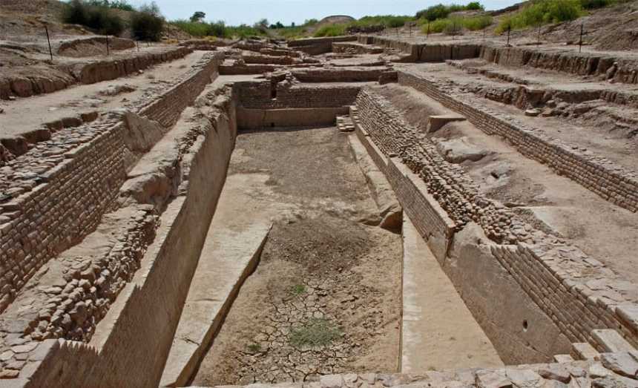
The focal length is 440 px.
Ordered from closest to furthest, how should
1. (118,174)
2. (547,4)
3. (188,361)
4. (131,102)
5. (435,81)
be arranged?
(188,361) < (118,174) < (131,102) < (435,81) < (547,4)

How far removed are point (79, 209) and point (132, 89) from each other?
6.66 meters

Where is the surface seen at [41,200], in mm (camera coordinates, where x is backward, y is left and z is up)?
(-4543, 2861, -69)

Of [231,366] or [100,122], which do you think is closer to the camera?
[231,366]

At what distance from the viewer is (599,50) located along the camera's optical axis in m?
12.5

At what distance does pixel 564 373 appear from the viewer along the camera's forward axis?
351 centimetres

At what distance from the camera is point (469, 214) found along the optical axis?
6906 mm

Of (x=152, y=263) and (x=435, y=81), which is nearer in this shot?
(x=152, y=263)

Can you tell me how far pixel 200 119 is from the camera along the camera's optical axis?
11031 millimetres

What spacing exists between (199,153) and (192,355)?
4633 mm

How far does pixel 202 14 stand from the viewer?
6594 cm

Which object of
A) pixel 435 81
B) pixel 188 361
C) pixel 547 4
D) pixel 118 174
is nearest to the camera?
pixel 188 361

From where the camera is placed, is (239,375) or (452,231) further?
(452,231)

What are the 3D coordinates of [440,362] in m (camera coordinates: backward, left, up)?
(-5.33, -1.47, -2.04)

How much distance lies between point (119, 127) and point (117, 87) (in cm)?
402

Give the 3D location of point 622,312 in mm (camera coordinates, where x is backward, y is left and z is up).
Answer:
(-3764, -2592, -1013)

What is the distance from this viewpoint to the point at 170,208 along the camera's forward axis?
7.03 metres

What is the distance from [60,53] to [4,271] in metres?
11.6

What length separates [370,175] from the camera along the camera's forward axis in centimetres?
1121

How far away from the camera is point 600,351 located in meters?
3.86

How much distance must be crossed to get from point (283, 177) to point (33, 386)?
28.5ft

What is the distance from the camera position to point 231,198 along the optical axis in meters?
10.4

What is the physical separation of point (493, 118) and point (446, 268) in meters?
3.55
